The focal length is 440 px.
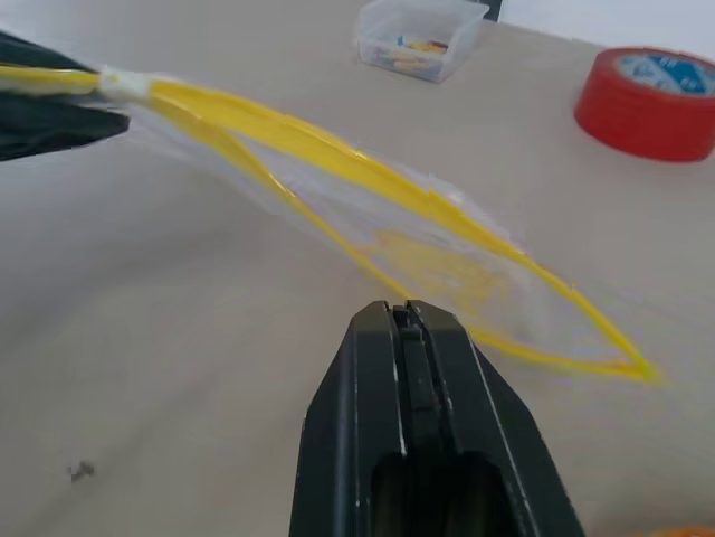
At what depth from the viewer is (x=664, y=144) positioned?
12.83 inches

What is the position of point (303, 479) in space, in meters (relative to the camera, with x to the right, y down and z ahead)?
(-0.007, 0.027, 0.057)

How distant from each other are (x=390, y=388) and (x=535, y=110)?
386mm

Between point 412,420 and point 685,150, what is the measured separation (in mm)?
374

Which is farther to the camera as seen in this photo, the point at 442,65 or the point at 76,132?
the point at 442,65

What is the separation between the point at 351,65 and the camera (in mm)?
432

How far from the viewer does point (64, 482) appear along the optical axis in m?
0.153

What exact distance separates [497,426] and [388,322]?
0.026 metres

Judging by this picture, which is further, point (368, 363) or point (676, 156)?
point (676, 156)

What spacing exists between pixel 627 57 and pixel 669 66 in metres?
0.033

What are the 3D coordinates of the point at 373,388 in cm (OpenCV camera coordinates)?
(0.3, 1.7, 6.4)

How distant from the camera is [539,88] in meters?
0.410

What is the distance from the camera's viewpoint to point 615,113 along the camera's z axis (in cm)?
33.6

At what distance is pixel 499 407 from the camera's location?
0.206 feet

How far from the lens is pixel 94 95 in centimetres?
12.5

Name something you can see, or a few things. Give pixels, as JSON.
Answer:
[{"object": "clear plastic bag", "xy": [447, 262]}]

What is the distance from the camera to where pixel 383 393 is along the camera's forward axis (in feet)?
0.209

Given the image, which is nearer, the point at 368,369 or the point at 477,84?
the point at 368,369
